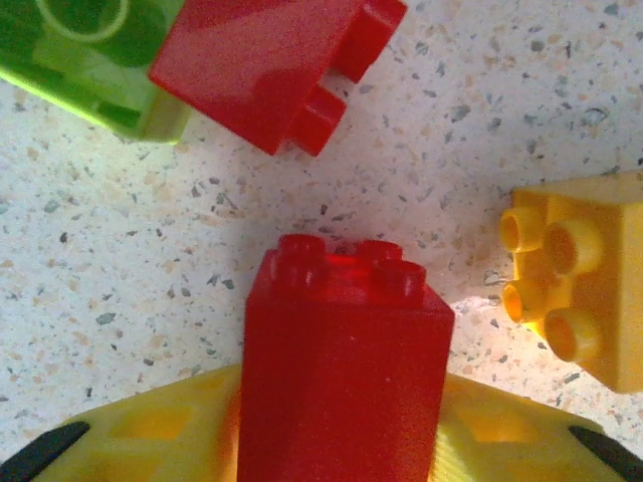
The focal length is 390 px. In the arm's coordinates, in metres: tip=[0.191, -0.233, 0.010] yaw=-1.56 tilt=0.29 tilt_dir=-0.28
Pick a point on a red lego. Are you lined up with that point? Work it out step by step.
Red lego: at (342, 373)
Where the gripper would land: (326, 384)
Offset right in the picture ≈ 0.000 m
Offset up in the picture ≈ 0.019 m
Picture right, in the arm's axes = (cos(yaw), sin(yaw)) = (cos(-1.56), sin(-1.56)) = (0.011, -1.000)
Picture up, in the arm's axes = (-sin(yaw), cos(yaw)) = (1.000, 0.011)
Move = offset right × picture right + offset up × picture up = 0.000 × (0.011, -1.000) + 0.019 × (1.000, 0.011) = (0.019, 0.000) m
New position = tip + move = (0.191, -0.233) + (0.019, 0.000) = (0.210, -0.233) m
Length of the move = √(0.019² + 0.000²) = 0.019 m
Lined up (within 0.02 m)? 0.019 < 0.02, so yes
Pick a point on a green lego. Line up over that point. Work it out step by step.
Green lego: at (91, 60)
Where the gripper would land: (326, 384)
Offset right in the picture ≈ -0.037 m
Offset up in the picture ≈ 0.067 m
Picture right, in the arm's axes = (cos(yaw), sin(yaw)) = (cos(-1.56), sin(-1.56)) = (0.011, -1.000)
Picture up, in the arm's axes = (-sin(yaw), cos(yaw)) = (1.000, 0.011)
Move = offset right × picture right + offset up × picture up = -0.037 × (0.011, -1.000) + 0.067 × (1.000, 0.011) = (0.067, 0.038) m
New position = tip + move = (0.191, -0.233) + (0.067, 0.038) = (0.258, -0.195) m
Length of the move = √(0.067² + 0.038²) = 0.077 m
Lined up before moving (within 0.02 m)? 0.077 ≥ 0.02, so no
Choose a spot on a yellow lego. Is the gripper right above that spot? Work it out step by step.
Yellow lego: at (583, 291)
Where the gripper would land: (326, 384)
Offset right in the picture ≈ 0.042 m
Offset up in the picture ≈ 0.030 m
Picture right, in the arm's axes = (cos(yaw), sin(yaw)) = (cos(-1.56), sin(-1.56)) = (0.011, -1.000)
Picture up, in the arm's axes = (-sin(yaw), cos(yaw)) = (1.000, 0.011)
Move = offset right × picture right + offset up × picture up = 0.042 × (0.011, -1.000) + 0.030 × (1.000, 0.011) = (0.030, -0.042) m
New position = tip + move = (0.191, -0.233) + (0.030, -0.042) = (0.221, -0.275) m
Length of the move = √(0.030² + (-0.042)²) = 0.052 m
Lined up (within 0.02 m)? 0.052 ≥ 0.02, so no
